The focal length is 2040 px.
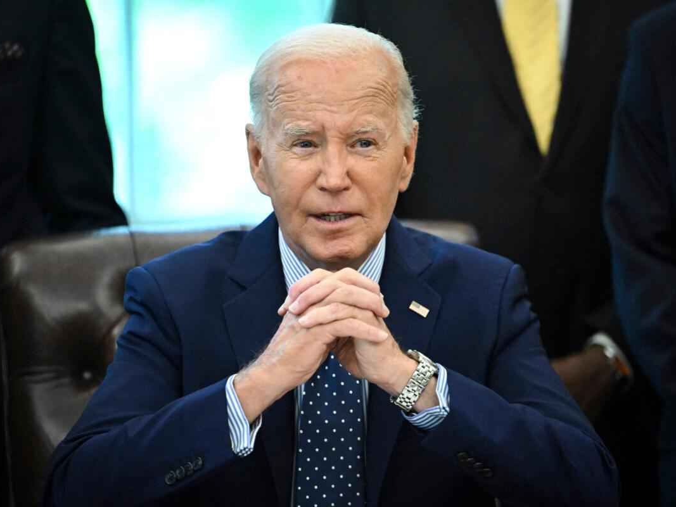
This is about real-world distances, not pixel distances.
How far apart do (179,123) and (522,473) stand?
13.1 ft

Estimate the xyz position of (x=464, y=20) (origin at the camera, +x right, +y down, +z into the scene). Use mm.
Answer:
(365, -674, 5913)

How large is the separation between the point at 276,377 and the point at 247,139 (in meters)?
0.80

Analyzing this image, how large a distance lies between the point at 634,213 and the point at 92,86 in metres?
1.46

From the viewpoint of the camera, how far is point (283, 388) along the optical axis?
11.9ft

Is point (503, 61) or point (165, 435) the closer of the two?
point (165, 435)

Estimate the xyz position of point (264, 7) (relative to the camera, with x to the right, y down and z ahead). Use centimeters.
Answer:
(-27, -90, 748)

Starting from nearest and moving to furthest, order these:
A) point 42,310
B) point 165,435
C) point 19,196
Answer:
point 165,435
point 42,310
point 19,196

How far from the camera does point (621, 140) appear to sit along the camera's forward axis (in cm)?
555

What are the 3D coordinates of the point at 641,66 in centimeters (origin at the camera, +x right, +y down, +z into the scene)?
(82, -50, 552)

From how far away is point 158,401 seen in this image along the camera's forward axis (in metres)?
3.90

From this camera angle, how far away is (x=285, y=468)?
3.91m

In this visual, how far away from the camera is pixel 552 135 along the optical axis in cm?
598

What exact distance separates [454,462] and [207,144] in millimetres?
3971

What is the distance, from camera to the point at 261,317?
4.16 m

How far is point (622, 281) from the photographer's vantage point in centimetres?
541

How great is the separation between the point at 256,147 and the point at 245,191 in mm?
3419

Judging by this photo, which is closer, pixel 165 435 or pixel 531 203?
pixel 165 435

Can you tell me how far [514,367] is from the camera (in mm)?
4089

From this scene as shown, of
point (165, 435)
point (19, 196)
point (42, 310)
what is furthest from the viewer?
point (19, 196)

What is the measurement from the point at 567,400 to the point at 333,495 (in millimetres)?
503

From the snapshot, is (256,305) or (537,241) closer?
(256,305)

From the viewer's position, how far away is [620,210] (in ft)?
17.8
